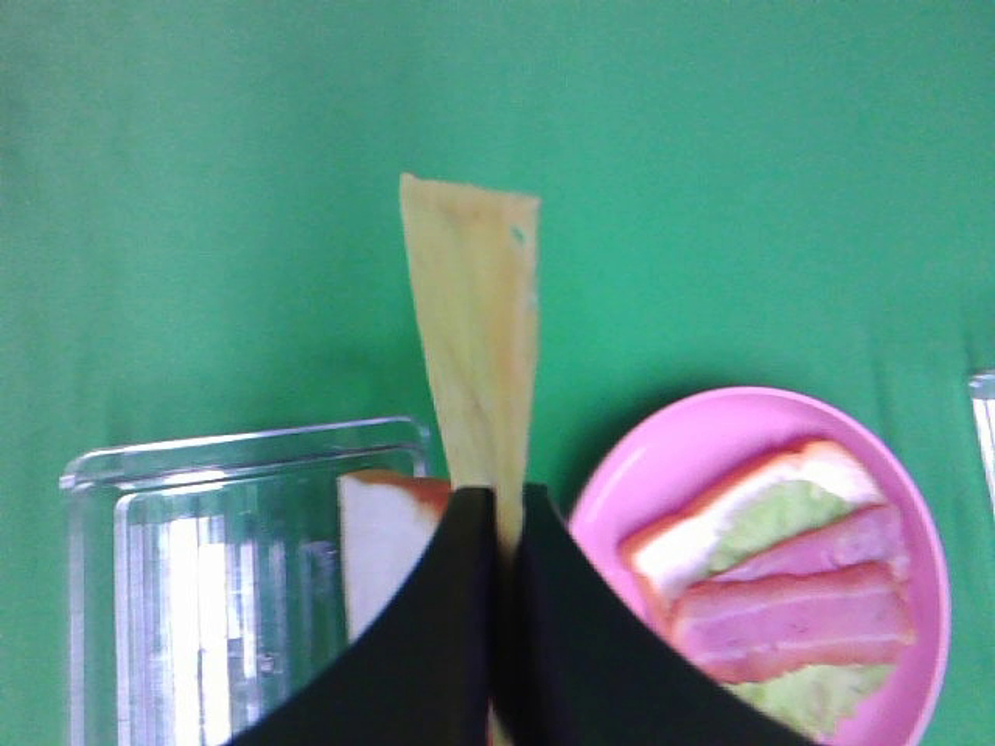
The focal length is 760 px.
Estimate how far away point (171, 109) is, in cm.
36.1
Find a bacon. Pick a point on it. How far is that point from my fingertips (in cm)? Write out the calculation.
Where the fingertips would meet: at (494, 540), depth ≈ 12.1 cm
Bacon: at (743, 630), depth ≈ 35.3 cm
Ahead = object depth − fingertip depth = 35.3 − 12.1 = 23.2 cm
Right of the fingertips ≈ 11.4 cm
Down from the fingertips ≈ 10.1 cm
Total distance = √(ahead² + right² + down²) = √(23.2² + 11.4² + 10.1²) = 27.8 cm
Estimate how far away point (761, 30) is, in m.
0.450
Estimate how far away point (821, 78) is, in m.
0.455
